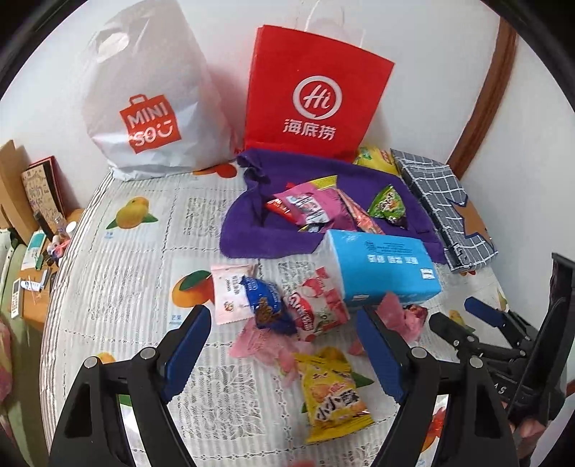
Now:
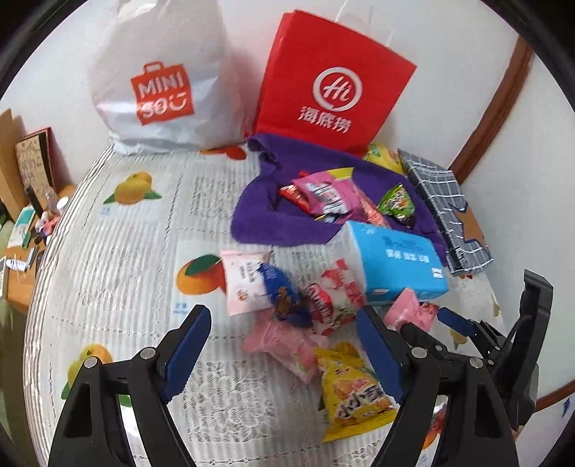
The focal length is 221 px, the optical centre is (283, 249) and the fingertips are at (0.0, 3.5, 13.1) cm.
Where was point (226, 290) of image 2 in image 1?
[215, 302]
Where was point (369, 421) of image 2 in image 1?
[346, 424]
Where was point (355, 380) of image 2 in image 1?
[332, 384]
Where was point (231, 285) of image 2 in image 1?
[219, 297]
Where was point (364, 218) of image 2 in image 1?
[351, 224]
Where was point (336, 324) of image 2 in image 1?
[318, 330]
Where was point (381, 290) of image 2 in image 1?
[361, 296]
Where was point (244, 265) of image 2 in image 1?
[230, 278]
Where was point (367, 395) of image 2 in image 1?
[342, 399]
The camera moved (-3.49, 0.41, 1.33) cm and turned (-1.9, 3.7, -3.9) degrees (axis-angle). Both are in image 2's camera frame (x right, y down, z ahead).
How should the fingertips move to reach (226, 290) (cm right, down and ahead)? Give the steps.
In image 1: (215, 302)
Lens distortion: too large to triangulate
Depth: about 19.9 cm
Right of the camera: about -5.3 cm
Down from the camera: about 3.8 cm
Offset = (right, down, depth) - fingertips = (-5.3, 3.8, 19.9) - (0.0, 3.5, 13.1) = (-5.3, 0.3, 6.8) cm
If I closed now, would that point be between the fingertips? no
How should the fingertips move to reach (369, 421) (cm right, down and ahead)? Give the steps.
In image 1: (346, 424)
Lens distortion: too large to triangulate
Depth: about 12.4 cm
Right of the camera: about 6.7 cm
Down from the camera: about 13.4 cm
Offset = (right, down, depth) - fingertips = (6.7, 13.4, 12.4) - (0.0, 3.5, 13.1) = (6.7, 9.9, -0.7) cm
If I closed now, would that point be between the fingertips? no
